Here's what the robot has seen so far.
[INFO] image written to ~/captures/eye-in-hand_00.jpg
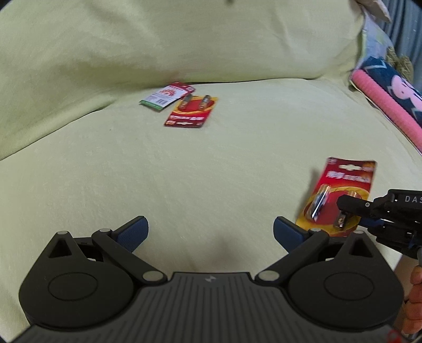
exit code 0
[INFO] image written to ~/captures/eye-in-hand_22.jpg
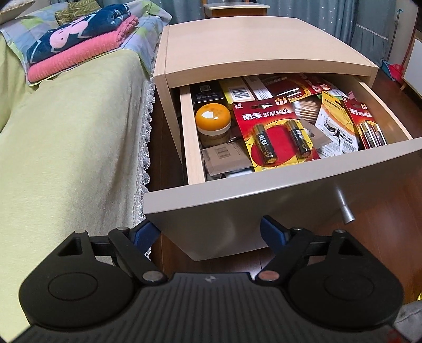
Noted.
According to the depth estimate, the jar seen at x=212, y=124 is nine inches from the camera.
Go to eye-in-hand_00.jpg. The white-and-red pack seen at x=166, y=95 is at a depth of sixteen inches.
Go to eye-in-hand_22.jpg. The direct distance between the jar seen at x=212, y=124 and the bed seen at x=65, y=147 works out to ten inches.
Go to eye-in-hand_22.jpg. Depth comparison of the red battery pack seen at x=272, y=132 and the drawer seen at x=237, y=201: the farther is the red battery pack.
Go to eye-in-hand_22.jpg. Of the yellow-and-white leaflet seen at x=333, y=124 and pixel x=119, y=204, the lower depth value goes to the yellow-and-white leaflet seen at x=333, y=124.
